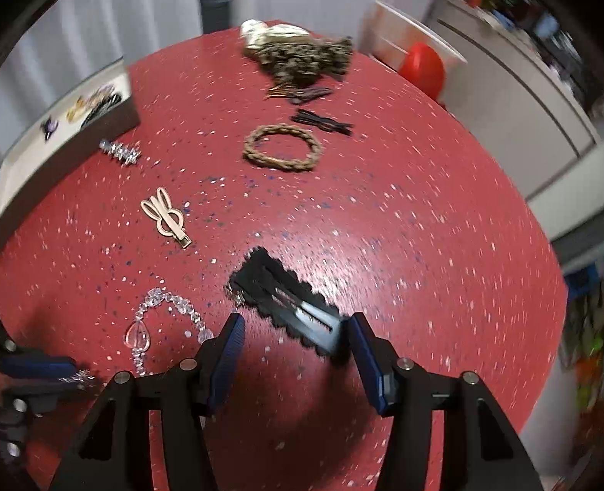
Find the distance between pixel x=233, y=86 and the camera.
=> around 0.205 m
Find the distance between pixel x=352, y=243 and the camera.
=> around 0.152 m
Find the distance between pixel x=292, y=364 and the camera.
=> around 0.119 m
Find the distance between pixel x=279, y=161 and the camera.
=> around 0.161 m
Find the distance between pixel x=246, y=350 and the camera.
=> around 0.119 m
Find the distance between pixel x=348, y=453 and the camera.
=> around 0.100 m
